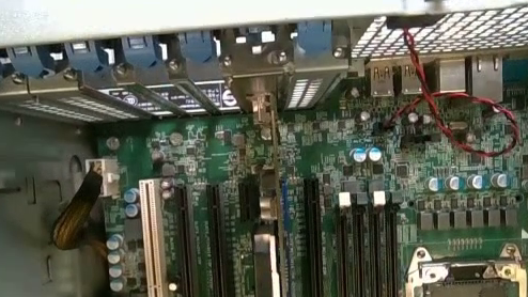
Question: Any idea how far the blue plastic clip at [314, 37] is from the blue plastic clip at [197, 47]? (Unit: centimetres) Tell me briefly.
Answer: About 4.0 centimeters apart.

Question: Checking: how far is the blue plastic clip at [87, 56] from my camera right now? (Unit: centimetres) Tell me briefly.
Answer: 14.6 centimeters.

